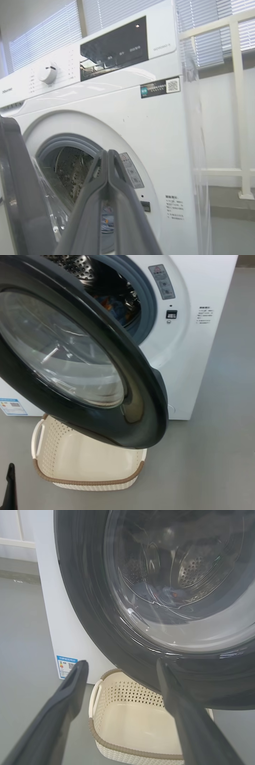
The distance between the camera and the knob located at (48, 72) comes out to 34.5 cm.
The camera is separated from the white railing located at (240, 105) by 87.4 cm.
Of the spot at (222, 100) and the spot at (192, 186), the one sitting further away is the spot at (222, 100).
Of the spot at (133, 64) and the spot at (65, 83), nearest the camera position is the spot at (133, 64).
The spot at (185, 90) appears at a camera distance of 28.1 cm.
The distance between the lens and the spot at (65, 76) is 35.0 cm.
